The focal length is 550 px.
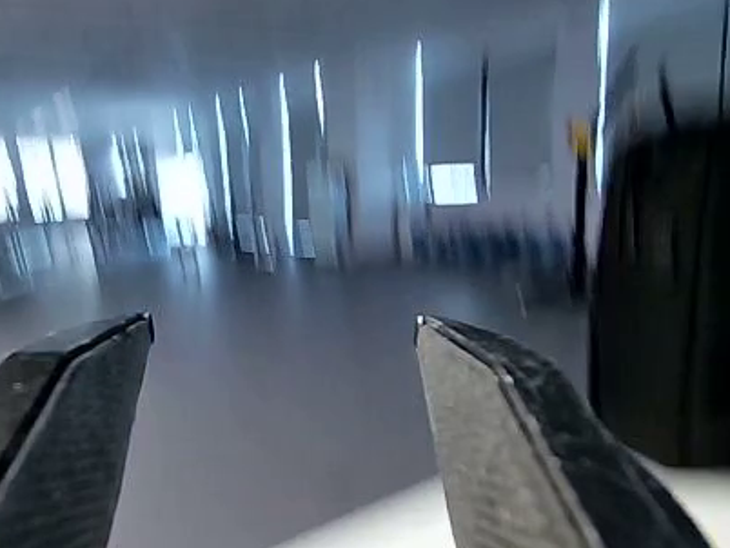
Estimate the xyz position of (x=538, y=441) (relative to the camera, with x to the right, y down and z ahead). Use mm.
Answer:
(19, 19, 62)

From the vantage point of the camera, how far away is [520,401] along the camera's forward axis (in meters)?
0.066

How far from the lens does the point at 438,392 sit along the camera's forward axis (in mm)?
92

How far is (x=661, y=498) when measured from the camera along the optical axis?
6.0cm

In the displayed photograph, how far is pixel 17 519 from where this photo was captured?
0.173 feet

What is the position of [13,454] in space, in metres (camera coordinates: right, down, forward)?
(-0.037, 0.019, 0.054)

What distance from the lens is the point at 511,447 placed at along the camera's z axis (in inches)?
2.59

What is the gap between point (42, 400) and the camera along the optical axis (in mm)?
60

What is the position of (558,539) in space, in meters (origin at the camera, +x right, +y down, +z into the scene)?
(0.020, 0.028, 0.059)

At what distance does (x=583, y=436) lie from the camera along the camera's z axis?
2.49 inches

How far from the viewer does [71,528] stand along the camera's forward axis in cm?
6.2

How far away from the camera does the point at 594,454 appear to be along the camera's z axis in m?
0.062
